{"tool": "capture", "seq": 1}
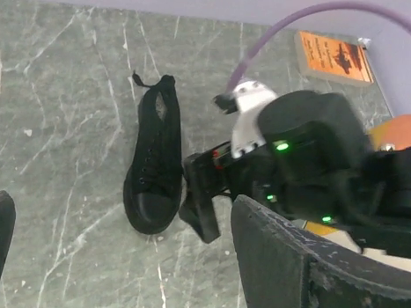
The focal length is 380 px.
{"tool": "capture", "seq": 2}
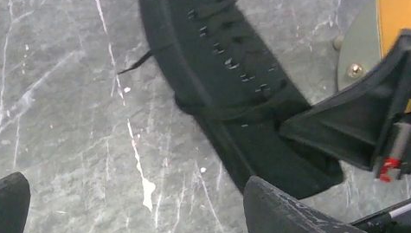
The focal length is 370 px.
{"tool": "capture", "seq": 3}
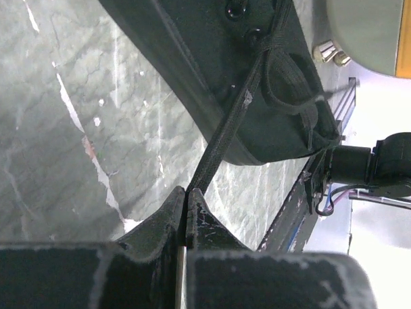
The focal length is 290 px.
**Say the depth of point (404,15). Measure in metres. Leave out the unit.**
0.308

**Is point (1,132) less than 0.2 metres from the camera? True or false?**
true

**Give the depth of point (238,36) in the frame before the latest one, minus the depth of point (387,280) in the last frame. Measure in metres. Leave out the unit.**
-0.620

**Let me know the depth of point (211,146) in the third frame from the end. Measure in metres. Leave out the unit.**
0.686

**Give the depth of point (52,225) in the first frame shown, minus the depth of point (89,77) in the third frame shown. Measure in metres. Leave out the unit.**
0.387

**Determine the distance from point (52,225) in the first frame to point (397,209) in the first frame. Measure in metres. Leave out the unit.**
0.416

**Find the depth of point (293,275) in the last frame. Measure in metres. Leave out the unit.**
0.032

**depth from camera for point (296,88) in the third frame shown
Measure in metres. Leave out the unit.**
0.186

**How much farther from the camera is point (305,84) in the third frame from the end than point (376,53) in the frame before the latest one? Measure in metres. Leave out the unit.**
0.280

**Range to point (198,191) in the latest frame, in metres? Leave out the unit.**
0.135

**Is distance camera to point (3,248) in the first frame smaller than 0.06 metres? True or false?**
false

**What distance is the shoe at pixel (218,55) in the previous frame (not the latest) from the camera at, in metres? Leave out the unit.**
0.311

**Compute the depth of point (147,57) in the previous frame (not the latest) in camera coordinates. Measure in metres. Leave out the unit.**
0.489

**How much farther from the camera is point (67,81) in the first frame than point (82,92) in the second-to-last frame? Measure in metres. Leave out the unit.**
0.177

